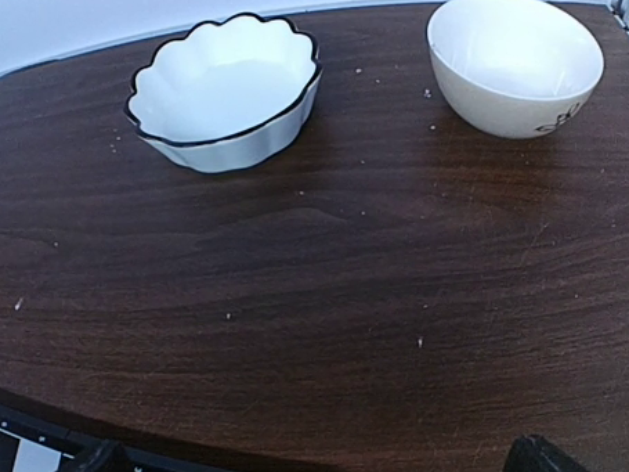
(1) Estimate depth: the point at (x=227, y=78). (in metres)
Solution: Depth: 0.351 metres.
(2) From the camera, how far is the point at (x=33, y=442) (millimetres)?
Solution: 214 millimetres.
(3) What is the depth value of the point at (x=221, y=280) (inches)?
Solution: 10.7 inches, roughly.
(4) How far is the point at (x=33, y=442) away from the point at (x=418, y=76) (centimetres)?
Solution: The distance is about 36.1 centimetres.
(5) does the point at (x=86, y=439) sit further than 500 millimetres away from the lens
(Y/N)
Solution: N
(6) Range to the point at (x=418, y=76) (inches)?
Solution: That's 13.5 inches.
